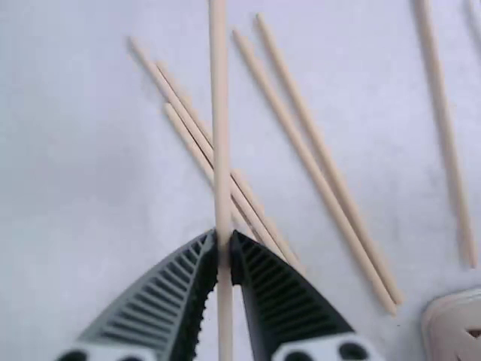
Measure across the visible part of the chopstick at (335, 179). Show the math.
Real size ≈ 19.1 cm
Endpoints: (257, 22), (397, 303)
Apparent size = √((397 − 257)² + (303 − 22)²) = 314 px
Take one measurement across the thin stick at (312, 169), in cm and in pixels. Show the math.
Real size ≈ 19.6 cm
Endpoints: (236, 31), (393, 313)
Apparent size = √((393 − 236)² + (313 − 31)²) = 323 px
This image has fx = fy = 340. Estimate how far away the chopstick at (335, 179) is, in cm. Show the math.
Distance = focal length × real size / apparent size = 340 × 19.1 / 314 = 20.7 cm
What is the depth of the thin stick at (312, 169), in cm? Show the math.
Distance = focal length × real size / apparent size = 340 × 19.6 / 323 = 20.6 cm
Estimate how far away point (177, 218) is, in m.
0.215
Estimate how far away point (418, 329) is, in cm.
21.6
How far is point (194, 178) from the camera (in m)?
0.213
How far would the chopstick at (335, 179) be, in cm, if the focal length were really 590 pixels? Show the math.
Distance = focal length × real size / apparent size = 590 × 19.1 / 314 = 35.9 cm
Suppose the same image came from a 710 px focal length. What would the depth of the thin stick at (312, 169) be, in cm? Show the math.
Distance = focal length × real size / apparent size = 710 × 19.6 / 323 = 43.1 cm
